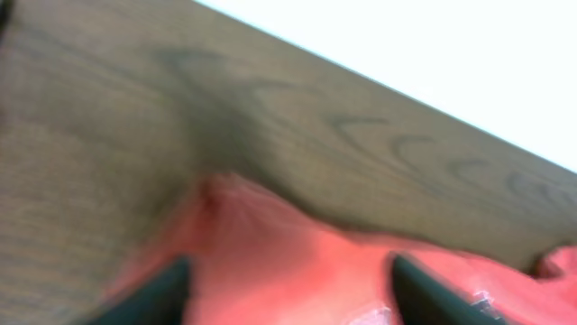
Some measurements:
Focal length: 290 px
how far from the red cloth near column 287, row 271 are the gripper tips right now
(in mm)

155 mm

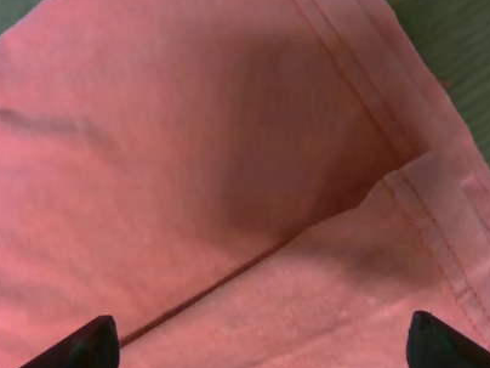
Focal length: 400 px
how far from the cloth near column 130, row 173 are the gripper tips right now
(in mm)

104 mm

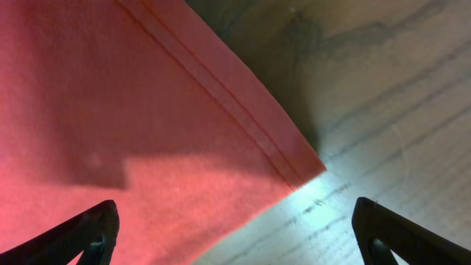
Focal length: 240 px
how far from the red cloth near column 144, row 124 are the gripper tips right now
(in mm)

55 mm

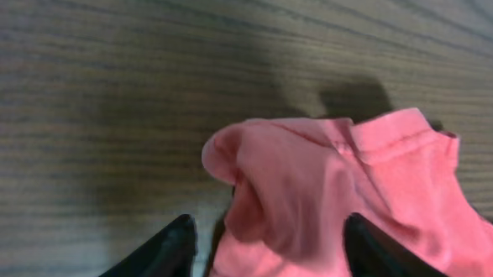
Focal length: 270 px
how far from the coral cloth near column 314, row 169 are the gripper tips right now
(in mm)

41 mm

